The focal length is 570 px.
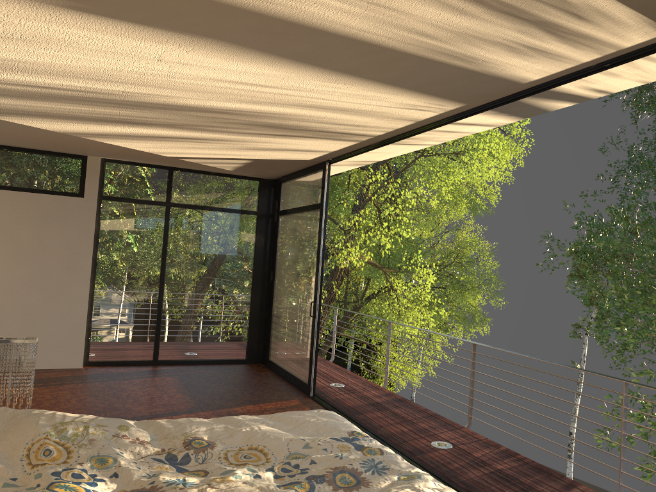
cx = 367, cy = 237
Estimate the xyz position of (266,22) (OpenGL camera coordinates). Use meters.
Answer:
(-0.34, 0.72, -1.90)

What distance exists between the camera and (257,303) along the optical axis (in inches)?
299

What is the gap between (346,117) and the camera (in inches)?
145

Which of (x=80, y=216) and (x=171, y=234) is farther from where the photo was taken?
(x=171, y=234)

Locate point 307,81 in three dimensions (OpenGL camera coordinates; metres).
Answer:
(-0.29, 0.75, -2.70)

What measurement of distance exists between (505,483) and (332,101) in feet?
9.04

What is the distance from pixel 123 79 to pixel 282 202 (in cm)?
488

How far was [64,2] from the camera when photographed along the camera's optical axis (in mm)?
1633

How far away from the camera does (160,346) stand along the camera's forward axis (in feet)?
23.2

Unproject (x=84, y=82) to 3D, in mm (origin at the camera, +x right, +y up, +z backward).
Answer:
(-1233, 673, -2464)

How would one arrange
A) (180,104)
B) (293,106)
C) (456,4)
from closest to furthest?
(456,4) → (180,104) → (293,106)

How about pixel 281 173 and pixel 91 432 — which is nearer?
pixel 91 432

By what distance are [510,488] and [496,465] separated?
43 cm

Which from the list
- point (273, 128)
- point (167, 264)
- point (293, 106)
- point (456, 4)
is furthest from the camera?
point (167, 264)

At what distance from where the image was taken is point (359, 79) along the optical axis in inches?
108

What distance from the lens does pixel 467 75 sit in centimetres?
283

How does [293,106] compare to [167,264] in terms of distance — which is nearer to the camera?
[293,106]

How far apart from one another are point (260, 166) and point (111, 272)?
7.76ft

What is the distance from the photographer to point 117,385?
585 centimetres

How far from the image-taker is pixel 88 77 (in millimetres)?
2392

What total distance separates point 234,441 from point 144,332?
195 inches

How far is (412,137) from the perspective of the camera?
15.8 feet

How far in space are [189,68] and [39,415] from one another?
158cm
